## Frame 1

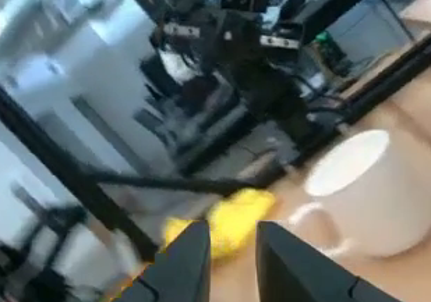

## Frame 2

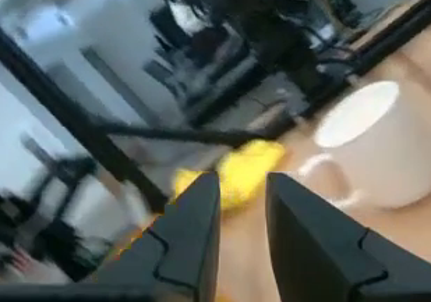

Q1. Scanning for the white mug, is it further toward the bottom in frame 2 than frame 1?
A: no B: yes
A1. A

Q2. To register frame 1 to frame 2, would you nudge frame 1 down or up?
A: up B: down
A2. A

